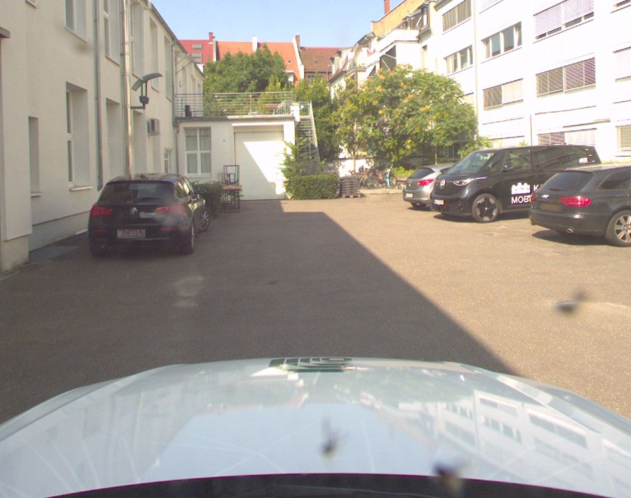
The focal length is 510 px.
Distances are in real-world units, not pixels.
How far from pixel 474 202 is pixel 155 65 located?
14.2m

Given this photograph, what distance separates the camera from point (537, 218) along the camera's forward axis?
32.0 ft

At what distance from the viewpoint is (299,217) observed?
14.9m

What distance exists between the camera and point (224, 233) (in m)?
11.7

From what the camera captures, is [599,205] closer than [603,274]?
No

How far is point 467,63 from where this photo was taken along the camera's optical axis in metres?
33.1

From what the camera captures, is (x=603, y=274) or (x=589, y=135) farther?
(x=589, y=135)

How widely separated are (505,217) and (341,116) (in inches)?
923

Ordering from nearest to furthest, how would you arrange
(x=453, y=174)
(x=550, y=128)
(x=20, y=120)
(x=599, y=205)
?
(x=20, y=120)
(x=599, y=205)
(x=453, y=174)
(x=550, y=128)

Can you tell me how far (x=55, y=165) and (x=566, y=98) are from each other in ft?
74.0

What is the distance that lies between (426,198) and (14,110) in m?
11.5

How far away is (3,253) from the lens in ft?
24.5

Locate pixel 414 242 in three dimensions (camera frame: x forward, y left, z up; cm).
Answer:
(1012, -194, 17)

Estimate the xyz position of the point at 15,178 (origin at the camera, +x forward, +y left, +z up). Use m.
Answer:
(7.60, 4.61, 1.07)

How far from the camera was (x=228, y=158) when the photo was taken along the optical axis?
2389cm

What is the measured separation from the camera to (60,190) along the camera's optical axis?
10.7 metres

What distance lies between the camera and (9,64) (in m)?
7.24

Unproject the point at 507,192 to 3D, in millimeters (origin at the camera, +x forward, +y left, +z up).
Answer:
(12879, -4855, 1458)

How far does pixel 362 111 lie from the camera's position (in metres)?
30.6

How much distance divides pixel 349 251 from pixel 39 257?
18.1 ft

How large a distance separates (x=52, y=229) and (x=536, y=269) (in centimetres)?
919

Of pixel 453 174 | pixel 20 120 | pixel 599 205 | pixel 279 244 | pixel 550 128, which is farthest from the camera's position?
pixel 550 128
